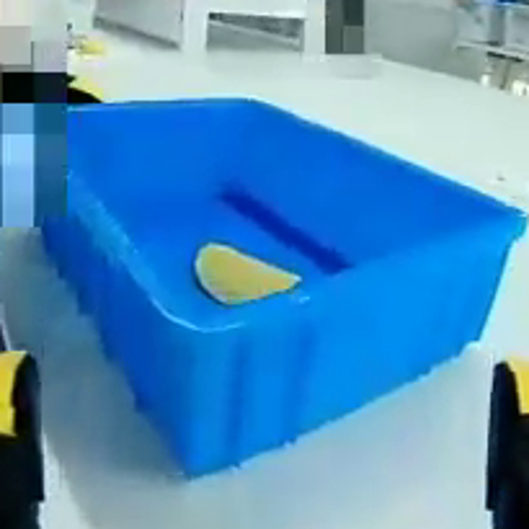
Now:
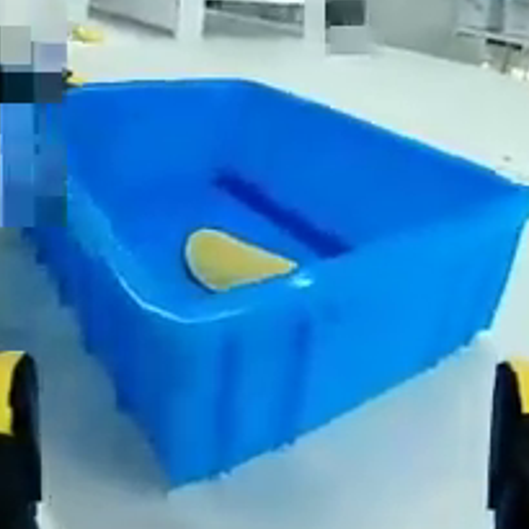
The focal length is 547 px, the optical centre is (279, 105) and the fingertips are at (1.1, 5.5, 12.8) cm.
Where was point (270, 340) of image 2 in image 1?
[276, 348]
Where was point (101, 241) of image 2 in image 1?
[122, 255]
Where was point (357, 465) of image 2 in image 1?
[357, 462]
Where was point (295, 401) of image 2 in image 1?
[298, 403]
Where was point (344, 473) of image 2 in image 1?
[345, 469]
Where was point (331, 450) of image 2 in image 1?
[332, 447]
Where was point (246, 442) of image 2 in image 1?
[254, 440]
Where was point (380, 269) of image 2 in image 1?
[377, 285]
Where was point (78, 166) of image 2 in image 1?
[94, 180]
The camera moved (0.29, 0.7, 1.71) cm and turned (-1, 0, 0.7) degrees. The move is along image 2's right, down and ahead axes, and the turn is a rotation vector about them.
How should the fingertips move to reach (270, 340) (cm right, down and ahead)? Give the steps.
In image 1: (276, 348)
Lens distortion: too large to triangulate
Depth by eye ≈ 12.8 cm
Right of the camera ≈ -0.2 cm
Down from the camera ≈ 5.9 cm
From the fingertips = (right, down, depth) - fingertips = (-0.2, 5.9, 12.8) - (1.1, 5.5, 12.8) = (-1.3, 0.4, 0.0) cm
Between the fingers? yes
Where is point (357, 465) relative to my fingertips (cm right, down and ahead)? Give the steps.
In image 1: (357, 462)
Lens distortion: too large to triangulate
Depth by eye ≈ 15.0 cm
Right of the camera ≈ 2.6 cm
Down from the camera ≈ 11.9 cm
From the fingertips = (right, down, depth) - fingertips = (2.6, 11.9, 15.0) - (1.1, 5.5, 12.8) = (1.5, 6.4, 2.2) cm
Between the fingers? no
